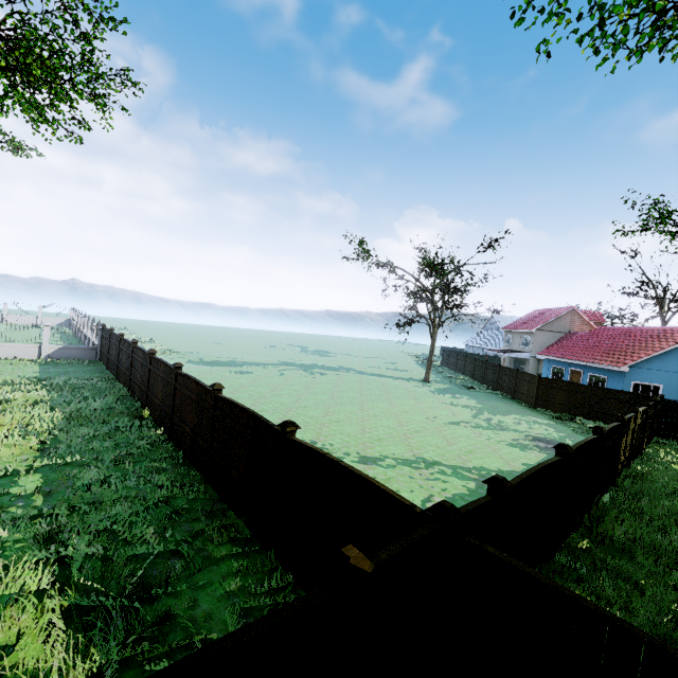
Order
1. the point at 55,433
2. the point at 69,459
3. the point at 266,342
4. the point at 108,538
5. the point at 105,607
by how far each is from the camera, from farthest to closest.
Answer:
the point at 266,342
the point at 55,433
the point at 69,459
the point at 108,538
the point at 105,607

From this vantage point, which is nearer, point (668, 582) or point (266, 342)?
point (668, 582)

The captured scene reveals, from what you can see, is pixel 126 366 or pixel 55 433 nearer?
pixel 55 433

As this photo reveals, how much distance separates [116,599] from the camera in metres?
5.06

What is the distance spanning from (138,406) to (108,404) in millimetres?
1050

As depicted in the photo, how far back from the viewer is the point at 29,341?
28016mm

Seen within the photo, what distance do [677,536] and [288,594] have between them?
31.1 feet

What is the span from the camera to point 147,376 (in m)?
13.5

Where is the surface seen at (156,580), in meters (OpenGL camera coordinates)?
(-2.89, -3.81, -5.36)

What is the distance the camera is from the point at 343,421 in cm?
1570

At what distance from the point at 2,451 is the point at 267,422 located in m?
7.67

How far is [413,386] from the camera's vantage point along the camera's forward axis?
28.6 m

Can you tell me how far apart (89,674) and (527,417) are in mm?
22402

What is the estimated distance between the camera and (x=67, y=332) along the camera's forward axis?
38.9 meters

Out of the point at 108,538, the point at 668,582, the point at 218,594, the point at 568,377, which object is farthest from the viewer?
the point at 568,377

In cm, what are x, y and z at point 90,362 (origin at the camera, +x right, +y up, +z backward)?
(-1633, -157, -2228)

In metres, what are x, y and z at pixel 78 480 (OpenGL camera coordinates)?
(-6.12, -3.33, -7.97)

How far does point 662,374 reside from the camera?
22.7 meters

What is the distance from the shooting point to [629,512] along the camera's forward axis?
30.5 feet

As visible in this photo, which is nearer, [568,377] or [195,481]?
[195,481]

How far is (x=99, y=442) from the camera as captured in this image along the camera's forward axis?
10.3m

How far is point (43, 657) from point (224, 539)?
2.80 meters

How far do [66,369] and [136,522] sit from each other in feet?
57.3
